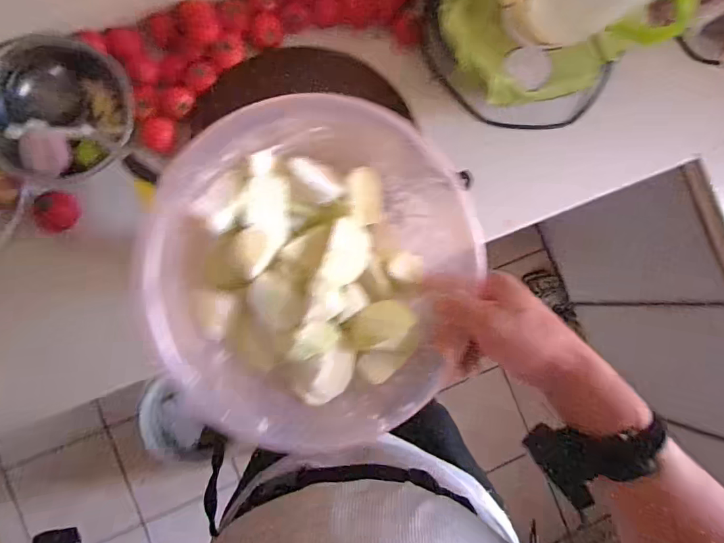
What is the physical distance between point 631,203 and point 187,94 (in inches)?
48.41

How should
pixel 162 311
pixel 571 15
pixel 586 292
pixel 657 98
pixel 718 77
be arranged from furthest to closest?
pixel 586 292, pixel 657 98, pixel 718 77, pixel 571 15, pixel 162 311

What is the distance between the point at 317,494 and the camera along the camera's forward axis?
0.393 metres

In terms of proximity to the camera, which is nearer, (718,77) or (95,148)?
(95,148)

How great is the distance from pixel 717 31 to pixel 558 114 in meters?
0.293

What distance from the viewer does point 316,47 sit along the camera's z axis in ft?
2.485

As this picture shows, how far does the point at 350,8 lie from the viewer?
0.756 metres

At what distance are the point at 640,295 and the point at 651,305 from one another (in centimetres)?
4.3

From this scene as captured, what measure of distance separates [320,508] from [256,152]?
0.989ft

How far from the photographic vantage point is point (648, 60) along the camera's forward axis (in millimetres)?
1289

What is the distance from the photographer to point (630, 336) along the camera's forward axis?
1.402 m

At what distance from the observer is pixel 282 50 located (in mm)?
736

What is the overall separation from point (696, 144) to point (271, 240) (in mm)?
1372

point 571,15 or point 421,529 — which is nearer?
point 421,529

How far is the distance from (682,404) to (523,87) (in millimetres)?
1094

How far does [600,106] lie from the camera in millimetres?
1395

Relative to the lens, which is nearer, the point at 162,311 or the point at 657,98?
the point at 162,311

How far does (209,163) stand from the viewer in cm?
35.1

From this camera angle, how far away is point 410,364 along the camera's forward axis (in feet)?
1.412

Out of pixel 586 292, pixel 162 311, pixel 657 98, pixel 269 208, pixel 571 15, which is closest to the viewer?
pixel 162 311

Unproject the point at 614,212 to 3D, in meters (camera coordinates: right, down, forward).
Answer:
(0.756, -0.178, 1.368)

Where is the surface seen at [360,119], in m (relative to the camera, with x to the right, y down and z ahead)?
(-0.002, -0.135, 0.404)

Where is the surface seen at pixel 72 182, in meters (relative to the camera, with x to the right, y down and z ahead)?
(-0.418, -0.129, 0.659)
